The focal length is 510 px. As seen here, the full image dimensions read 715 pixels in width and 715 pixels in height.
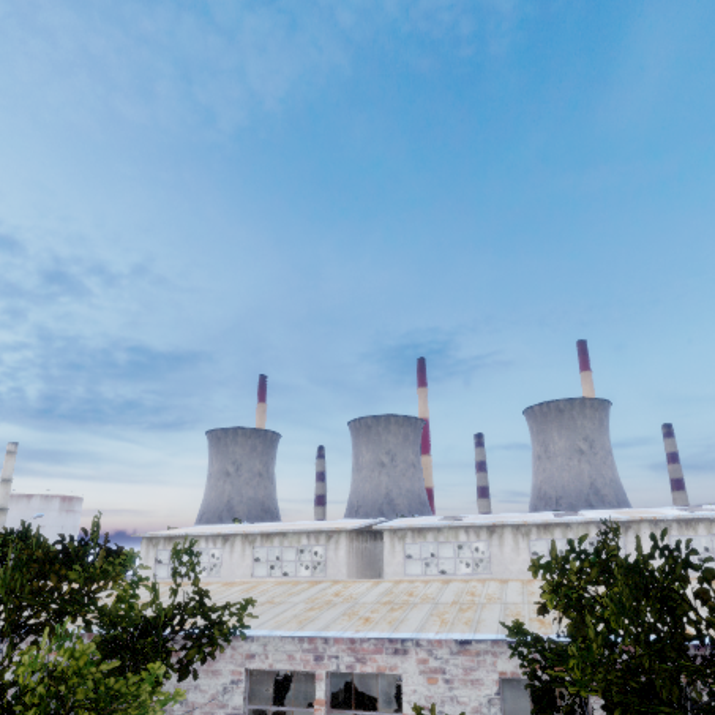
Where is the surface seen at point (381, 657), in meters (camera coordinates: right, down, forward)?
(0.52, 6.56, 10.38)

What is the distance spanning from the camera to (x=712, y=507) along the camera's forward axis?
32206 millimetres

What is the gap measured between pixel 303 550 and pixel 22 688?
73084 millimetres

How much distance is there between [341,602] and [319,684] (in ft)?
10.5

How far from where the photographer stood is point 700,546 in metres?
39.9

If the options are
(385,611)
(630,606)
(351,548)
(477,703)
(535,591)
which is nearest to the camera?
(630,606)

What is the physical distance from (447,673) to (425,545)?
1462 inches

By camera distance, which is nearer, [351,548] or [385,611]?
[385,611]

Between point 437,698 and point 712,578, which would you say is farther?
point 437,698

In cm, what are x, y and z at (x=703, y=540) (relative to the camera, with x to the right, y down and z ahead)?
(2957, 1589, 3998)

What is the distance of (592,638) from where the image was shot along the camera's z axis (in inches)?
199

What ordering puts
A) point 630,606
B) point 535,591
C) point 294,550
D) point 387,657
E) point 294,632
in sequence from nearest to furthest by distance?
point 630,606 < point 387,657 < point 294,632 < point 535,591 < point 294,550

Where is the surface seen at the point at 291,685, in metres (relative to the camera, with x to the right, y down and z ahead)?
(-2.85, 14.42, 21.01)

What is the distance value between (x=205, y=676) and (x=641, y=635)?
10.5 m

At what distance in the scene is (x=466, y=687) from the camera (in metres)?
9.67

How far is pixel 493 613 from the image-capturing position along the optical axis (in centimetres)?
1152

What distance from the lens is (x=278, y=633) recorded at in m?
11.1

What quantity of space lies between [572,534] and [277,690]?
18963 mm

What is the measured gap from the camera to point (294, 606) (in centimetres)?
1360

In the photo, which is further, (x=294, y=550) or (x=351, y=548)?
(x=294, y=550)

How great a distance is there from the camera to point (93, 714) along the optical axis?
6.62 metres

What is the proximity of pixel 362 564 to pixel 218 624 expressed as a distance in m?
29.9

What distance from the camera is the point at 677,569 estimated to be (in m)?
4.77
